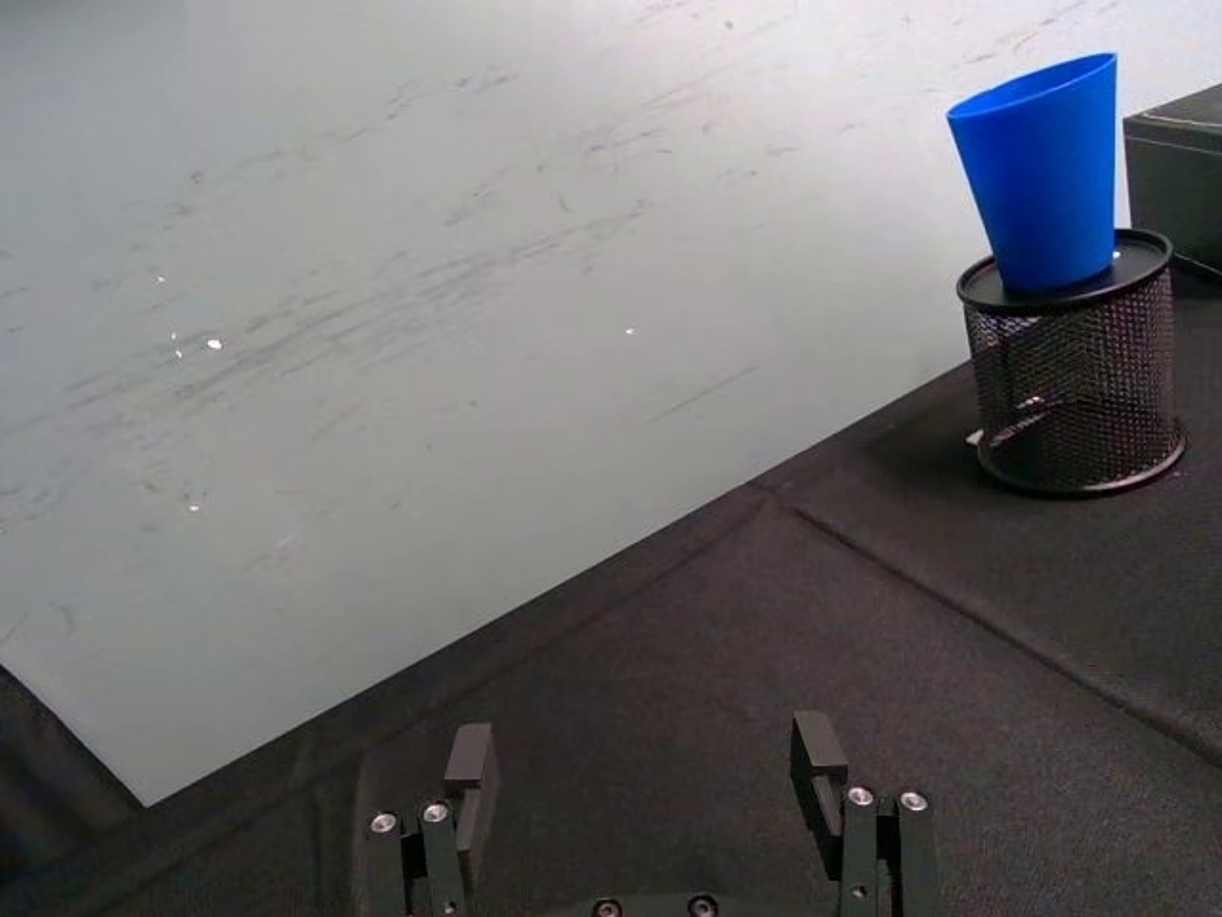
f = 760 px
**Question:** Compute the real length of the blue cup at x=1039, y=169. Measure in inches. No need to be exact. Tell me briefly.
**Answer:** The longest visible dimension of the blue cup at x=1039, y=169 is 4 inches.

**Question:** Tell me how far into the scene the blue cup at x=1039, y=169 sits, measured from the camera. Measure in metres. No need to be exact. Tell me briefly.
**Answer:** The range from the camera to the blue cup at x=1039, y=169 is 0.30 metres.

